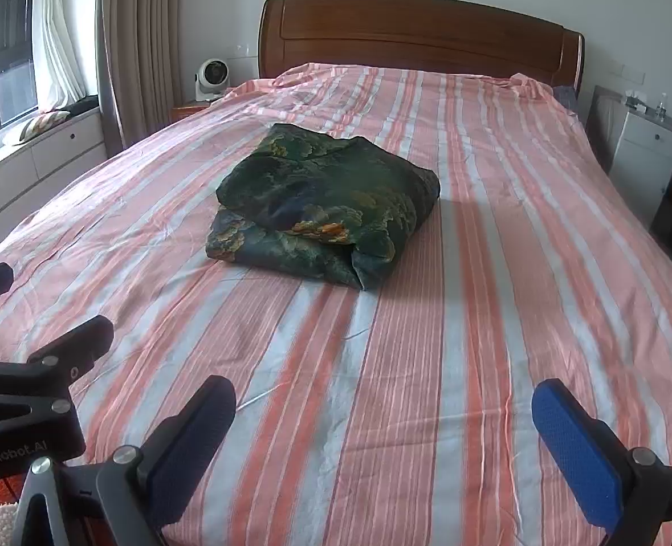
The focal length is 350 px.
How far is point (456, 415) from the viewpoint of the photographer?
0.313 metres

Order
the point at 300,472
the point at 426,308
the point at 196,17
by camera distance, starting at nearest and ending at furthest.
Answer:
the point at 300,472 → the point at 426,308 → the point at 196,17

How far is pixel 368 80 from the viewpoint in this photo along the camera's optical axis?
1571 mm

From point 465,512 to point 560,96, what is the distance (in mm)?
2092

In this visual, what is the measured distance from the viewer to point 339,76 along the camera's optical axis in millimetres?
1640

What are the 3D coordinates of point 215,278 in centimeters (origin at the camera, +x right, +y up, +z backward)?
(-16.7, -0.7, -46.7)

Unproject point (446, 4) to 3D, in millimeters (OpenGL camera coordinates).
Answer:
(576, 1558, -1516)

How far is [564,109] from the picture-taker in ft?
4.687

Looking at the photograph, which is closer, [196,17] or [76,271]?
[76,271]

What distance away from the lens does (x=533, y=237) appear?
0.583 metres

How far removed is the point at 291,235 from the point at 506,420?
1.117ft

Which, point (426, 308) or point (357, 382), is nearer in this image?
point (357, 382)

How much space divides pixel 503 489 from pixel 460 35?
2127mm

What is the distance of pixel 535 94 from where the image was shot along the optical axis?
1507 mm

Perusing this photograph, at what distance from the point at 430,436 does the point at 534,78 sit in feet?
6.915

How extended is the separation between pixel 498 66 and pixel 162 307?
2059 millimetres

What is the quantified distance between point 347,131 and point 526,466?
41.62 inches

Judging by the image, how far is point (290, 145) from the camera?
1.669 ft

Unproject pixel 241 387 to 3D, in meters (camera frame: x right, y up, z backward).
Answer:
(-0.099, -0.116, -0.340)

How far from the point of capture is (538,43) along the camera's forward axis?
1473 millimetres

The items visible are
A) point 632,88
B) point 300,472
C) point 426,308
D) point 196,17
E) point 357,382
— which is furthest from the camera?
point 196,17

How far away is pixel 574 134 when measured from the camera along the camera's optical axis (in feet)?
4.350
